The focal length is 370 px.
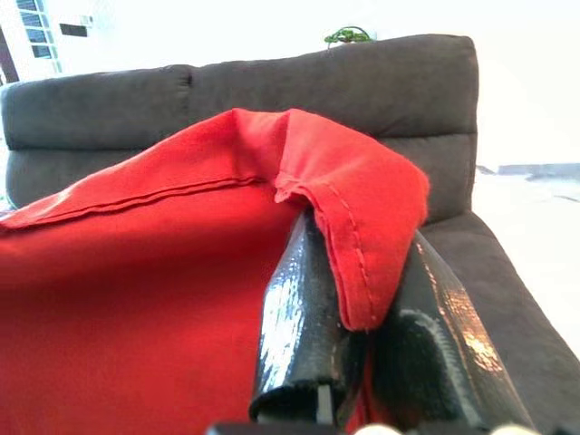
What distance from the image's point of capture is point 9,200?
3.829ft

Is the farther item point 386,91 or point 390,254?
point 386,91

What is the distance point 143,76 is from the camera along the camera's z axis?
98.6 cm

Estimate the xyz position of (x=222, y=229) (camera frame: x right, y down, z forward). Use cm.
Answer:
(-1.9, 0.4, 10.1)

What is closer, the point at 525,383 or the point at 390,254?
the point at 390,254

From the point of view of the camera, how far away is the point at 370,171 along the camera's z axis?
0.216 feet

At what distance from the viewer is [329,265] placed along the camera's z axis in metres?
0.058

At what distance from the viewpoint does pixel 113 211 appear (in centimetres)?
9.9

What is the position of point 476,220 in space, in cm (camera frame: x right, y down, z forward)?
(41.8, 1.5, 82.9)

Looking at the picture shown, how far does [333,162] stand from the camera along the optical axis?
73mm

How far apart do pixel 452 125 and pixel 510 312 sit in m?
0.463

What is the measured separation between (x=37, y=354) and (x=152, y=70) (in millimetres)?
1034

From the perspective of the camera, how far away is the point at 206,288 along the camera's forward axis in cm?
10.2

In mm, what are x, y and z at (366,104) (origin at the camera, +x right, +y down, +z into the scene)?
(170, -248, 830)

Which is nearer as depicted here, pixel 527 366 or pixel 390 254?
pixel 390 254

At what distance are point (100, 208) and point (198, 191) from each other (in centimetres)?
2.6

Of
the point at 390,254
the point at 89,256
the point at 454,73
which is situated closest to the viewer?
the point at 390,254

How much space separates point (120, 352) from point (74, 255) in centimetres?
3.2

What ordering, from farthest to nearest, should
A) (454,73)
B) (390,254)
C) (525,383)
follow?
(454,73) → (525,383) → (390,254)

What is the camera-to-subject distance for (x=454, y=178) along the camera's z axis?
0.824 meters

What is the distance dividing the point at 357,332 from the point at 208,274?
0.186 feet

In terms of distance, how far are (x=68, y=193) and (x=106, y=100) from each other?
3.457 ft

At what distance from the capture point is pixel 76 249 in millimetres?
99
